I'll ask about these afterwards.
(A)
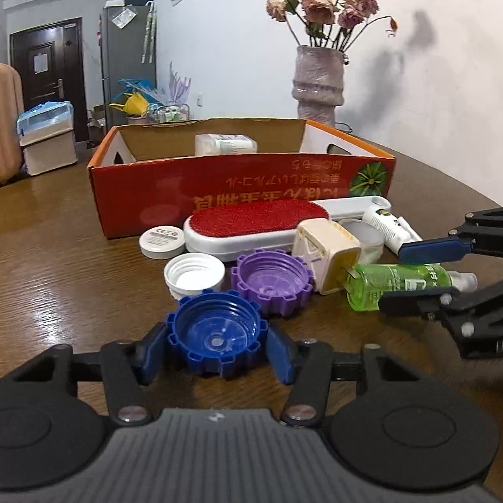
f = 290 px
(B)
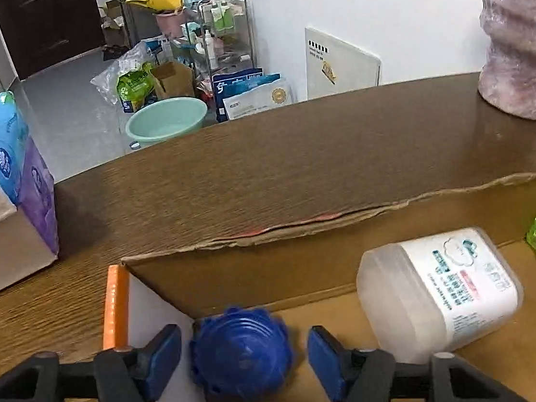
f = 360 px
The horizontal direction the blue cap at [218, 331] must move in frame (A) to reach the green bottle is right.
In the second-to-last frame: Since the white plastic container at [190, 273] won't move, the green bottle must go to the left in the image to meet it.
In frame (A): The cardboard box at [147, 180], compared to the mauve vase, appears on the left side in the image.
